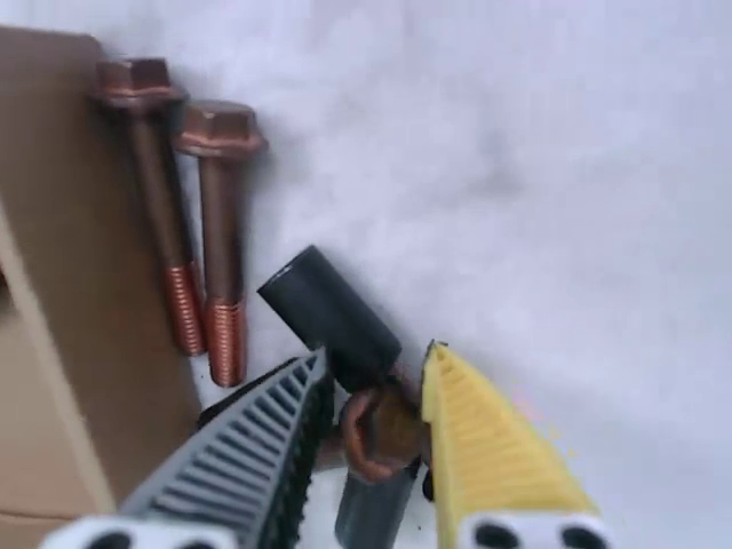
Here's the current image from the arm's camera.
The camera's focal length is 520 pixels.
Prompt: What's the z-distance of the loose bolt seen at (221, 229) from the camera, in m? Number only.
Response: 0.14

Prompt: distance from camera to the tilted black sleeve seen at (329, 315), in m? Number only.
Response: 0.13

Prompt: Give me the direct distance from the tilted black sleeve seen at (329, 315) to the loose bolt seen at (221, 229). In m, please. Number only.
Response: 0.04

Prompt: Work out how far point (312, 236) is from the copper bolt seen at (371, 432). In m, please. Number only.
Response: 0.05

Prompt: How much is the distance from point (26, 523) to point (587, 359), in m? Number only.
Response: 0.21

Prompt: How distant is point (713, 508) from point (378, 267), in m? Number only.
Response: 0.12

